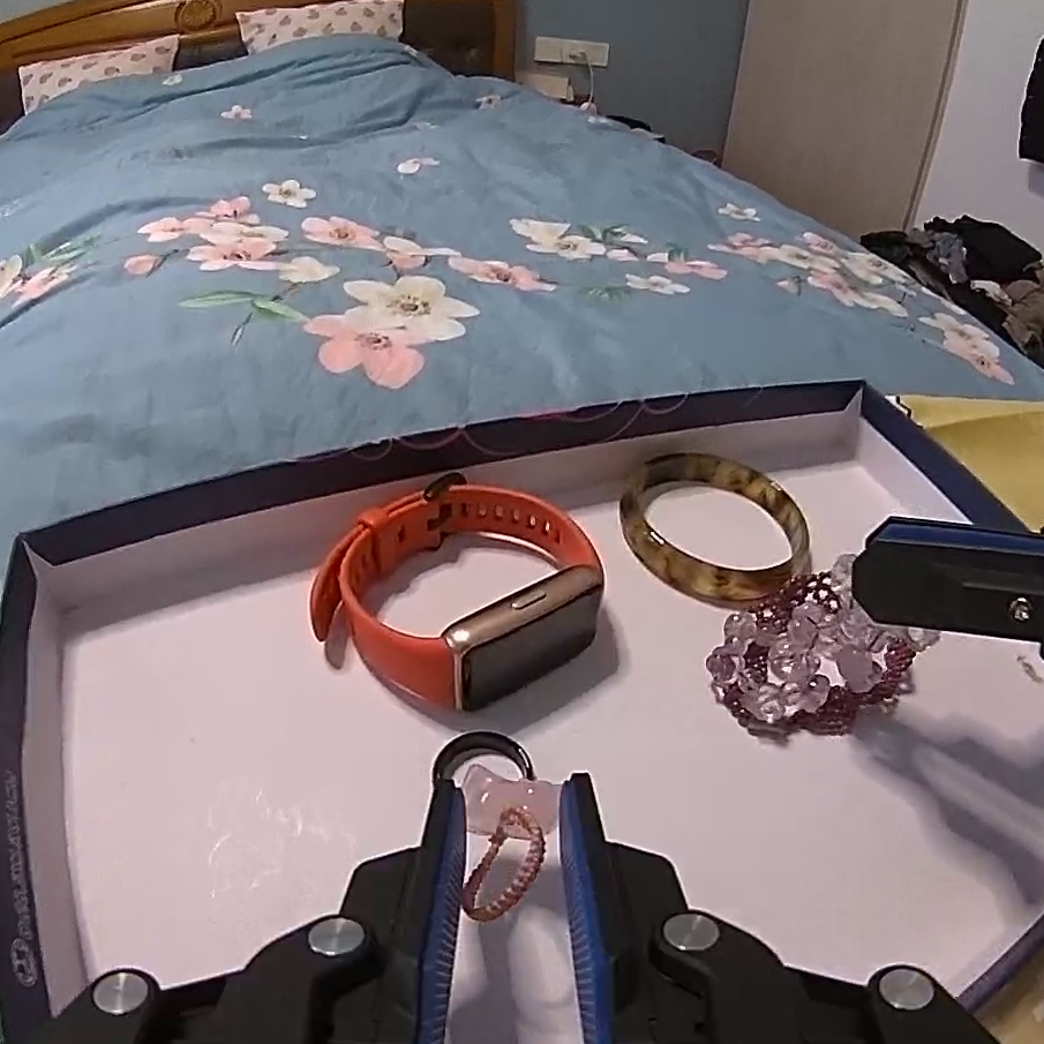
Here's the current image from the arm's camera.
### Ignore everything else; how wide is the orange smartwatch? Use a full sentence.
A grasp on the orange smartwatch requires a jaw opening of about 2.6 in.

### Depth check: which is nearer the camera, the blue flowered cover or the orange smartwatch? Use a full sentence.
When the blue flowered cover and the orange smartwatch are compared by distance to the camera, the closer is the orange smartwatch.

